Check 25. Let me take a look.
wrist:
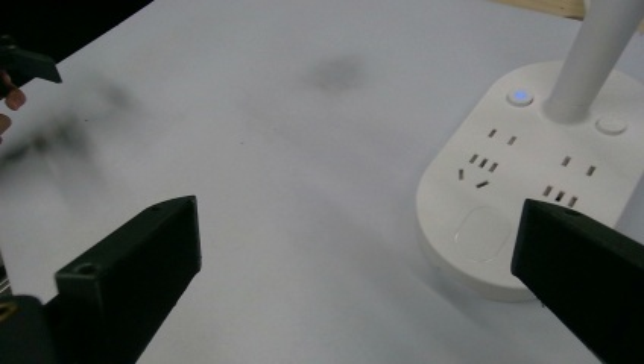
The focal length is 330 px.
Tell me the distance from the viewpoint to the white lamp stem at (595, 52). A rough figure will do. Its depth is about 7 inches.
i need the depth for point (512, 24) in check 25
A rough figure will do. About 12 inches from the camera.
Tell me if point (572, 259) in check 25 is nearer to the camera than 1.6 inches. No.
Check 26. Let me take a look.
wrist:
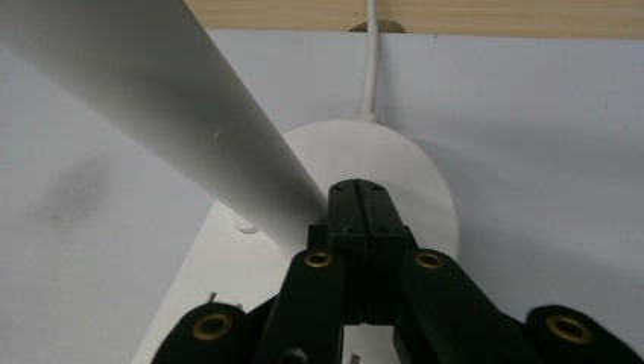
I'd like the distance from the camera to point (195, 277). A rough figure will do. It's 5 inches away.
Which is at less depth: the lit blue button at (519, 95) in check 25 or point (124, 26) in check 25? Going with the lit blue button at (519, 95) in check 25.
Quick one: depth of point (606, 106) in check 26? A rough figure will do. Close to 5 inches.
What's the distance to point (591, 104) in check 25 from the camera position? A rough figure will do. Point (591, 104) in check 25 sits about 8 inches away.
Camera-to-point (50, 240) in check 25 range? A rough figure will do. The camera is 12 inches from point (50, 240) in check 25.
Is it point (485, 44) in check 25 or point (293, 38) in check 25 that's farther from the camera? Point (293, 38) in check 25 is further away.
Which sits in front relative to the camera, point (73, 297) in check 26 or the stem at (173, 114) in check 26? Going with the stem at (173, 114) in check 26.
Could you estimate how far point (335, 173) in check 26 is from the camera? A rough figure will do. It's roughly 5 inches from the lens.
